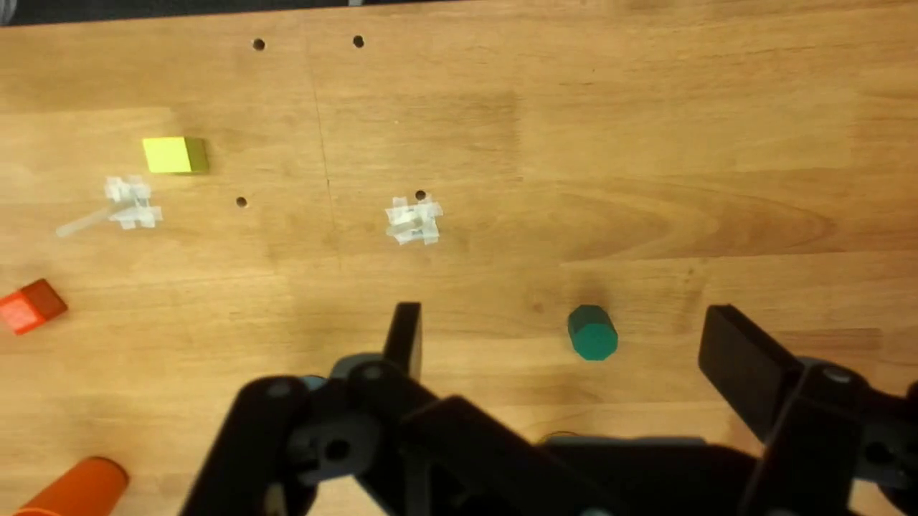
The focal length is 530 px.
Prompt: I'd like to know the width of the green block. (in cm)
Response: About 4.0 cm.

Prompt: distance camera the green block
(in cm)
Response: I'd say 45.9 cm.

